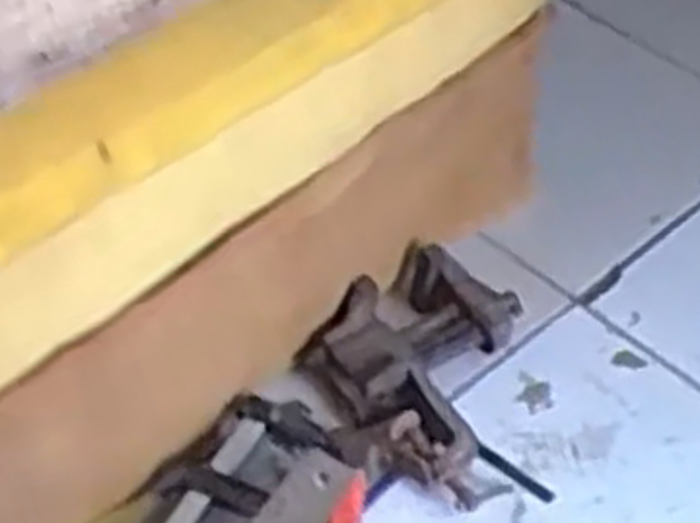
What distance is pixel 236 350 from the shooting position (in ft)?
2.832

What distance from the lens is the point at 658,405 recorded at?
937 mm

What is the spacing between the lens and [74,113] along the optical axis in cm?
68.0

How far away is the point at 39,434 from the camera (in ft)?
2.519

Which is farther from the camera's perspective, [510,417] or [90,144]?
[510,417]

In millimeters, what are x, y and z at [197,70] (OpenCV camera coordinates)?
(-79, -99, 719)

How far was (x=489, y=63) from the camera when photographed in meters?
0.922

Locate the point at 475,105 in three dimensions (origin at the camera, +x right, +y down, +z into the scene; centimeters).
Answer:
(8.6, -10.7, 93.7)

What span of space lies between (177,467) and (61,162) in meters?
0.261

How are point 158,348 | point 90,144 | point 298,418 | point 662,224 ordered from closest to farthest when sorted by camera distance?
point 90,144 → point 158,348 → point 298,418 → point 662,224

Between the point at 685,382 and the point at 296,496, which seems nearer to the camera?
the point at 296,496

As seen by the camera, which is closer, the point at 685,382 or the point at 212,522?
the point at 212,522

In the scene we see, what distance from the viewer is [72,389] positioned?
2.521 feet

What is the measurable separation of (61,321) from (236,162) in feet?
0.422

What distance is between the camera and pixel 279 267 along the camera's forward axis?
2.808ft

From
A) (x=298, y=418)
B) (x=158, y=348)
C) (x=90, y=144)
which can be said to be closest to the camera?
(x=90, y=144)

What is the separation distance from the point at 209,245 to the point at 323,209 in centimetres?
9.5

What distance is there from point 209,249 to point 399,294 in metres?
0.224

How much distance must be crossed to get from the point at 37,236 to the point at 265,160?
157 millimetres

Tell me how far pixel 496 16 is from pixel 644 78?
397 mm

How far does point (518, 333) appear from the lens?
0.973 meters

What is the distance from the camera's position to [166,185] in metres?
0.729

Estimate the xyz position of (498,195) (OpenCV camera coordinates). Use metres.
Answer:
(0.111, -0.050, 1.018)
